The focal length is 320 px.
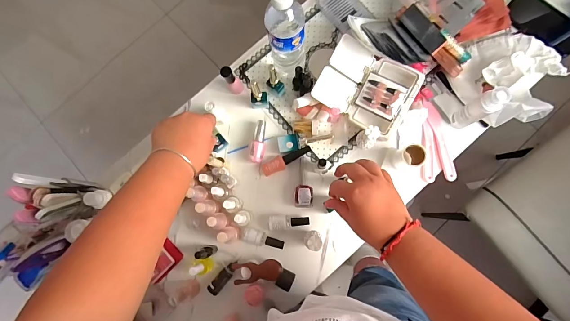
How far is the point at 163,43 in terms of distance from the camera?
159.8cm

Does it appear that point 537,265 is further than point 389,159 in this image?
Yes

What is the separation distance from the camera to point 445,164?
59.4 centimetres

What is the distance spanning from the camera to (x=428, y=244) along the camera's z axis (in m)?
0.389

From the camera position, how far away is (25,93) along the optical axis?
1.467 m

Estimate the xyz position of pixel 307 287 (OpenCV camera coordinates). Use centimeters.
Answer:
(4.1, 23.2, 57.7)

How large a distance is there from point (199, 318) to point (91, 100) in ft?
4.474

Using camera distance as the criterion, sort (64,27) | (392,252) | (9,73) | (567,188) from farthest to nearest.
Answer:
(64,27) → (9,73) → (567,188) → (392,252)

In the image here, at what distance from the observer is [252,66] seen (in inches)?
26.02

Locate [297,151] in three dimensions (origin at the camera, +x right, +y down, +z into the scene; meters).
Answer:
(0.025, -0.017, 0.604)

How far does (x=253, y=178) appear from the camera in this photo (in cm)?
61.9

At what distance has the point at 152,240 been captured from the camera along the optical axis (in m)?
0.356

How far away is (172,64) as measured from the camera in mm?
1656

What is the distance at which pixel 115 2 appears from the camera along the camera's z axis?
1.859 meters

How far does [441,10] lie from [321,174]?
393mm

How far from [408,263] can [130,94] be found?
1.625 m

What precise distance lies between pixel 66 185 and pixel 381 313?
549mm

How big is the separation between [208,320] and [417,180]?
1.548 ft

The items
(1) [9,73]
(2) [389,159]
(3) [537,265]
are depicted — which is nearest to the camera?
(2) [389,159]

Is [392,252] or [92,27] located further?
[92,27]

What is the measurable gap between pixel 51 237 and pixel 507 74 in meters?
0.861

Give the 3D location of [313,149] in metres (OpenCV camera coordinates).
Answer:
(0.057, -0.021, 0.620)

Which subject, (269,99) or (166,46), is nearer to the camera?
(269,99)
